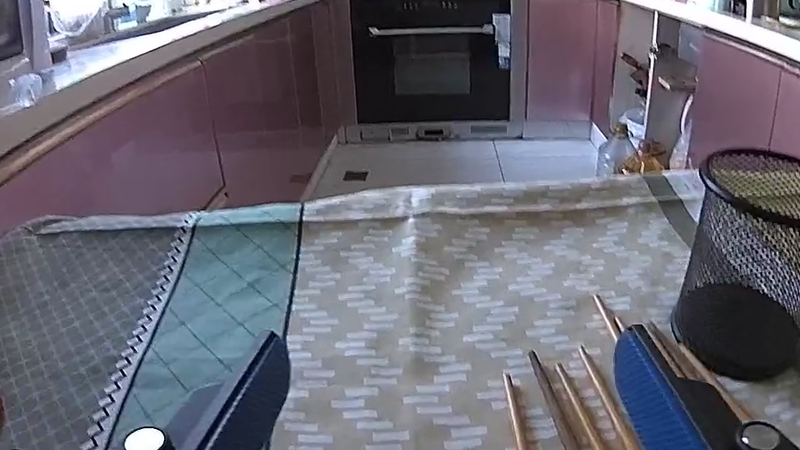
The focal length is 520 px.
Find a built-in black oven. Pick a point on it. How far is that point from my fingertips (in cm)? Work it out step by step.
Where the fingertips would meet: pixel (449, 332), depth ≈ 13.1 cm
Built-in black oven: pixel (436, 54), depth ≈ 237.0 cm
Ahead = object depth − fingertip depth = 237.0 − 13.1 = 223.9 cm
Right of the fingertips ≈ -6.8 cm
Down from the fingertips ≈ -71.0 cm
Total distance = √(ahead² + right² + down²) = √(223.9² + (-6.8)² + (-71.0)²) = 235.0 cm
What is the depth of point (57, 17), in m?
1.05
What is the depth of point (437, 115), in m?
2.51
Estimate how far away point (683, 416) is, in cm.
7.8
